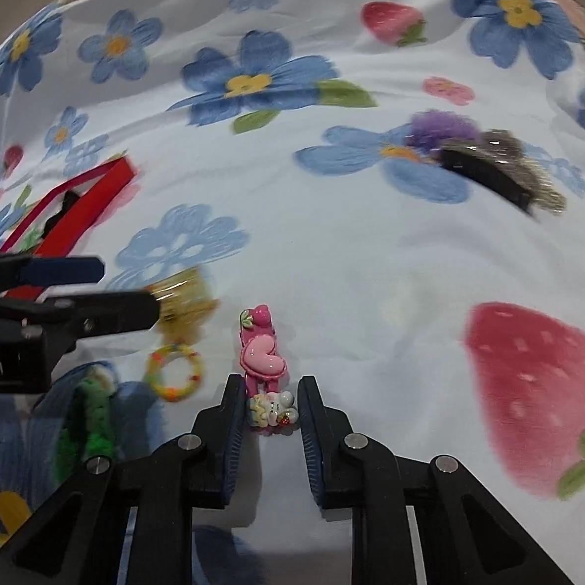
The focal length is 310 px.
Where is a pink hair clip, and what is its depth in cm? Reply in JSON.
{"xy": [271, 406], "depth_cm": 11.7}
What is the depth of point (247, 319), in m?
0.141
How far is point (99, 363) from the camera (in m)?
0.154
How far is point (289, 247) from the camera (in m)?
0.183
